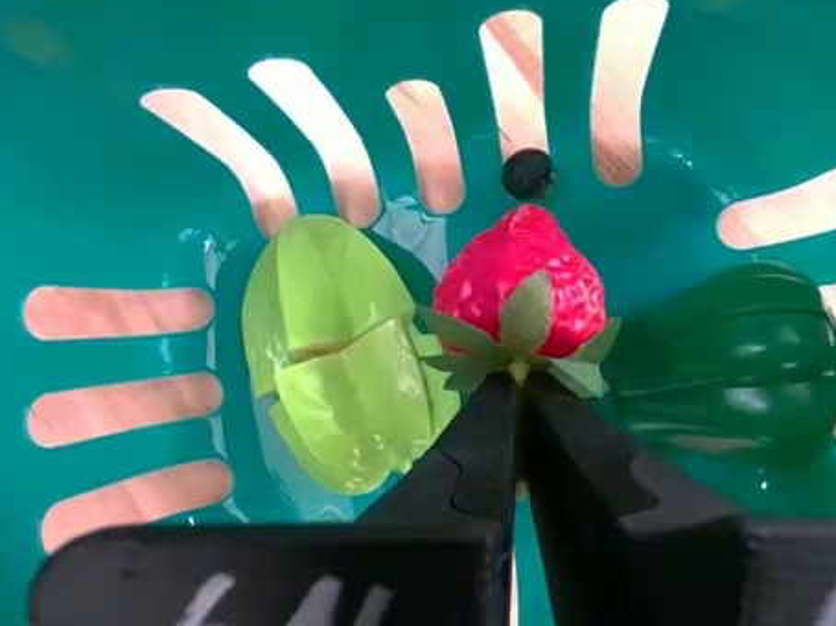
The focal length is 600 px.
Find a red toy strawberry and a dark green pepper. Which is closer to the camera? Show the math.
Red toy strawberry: pixel (520, 323), depth ≈ 10.6 cm
Dark green pepper: pixel (733, 365), depth ≈ 13.2 cm
Depths: 10.6 < 13.2
Closer to the camera: red toy strawberry
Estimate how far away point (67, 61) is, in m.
0.112
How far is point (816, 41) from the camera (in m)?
0.114
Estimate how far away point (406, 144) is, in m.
0.168
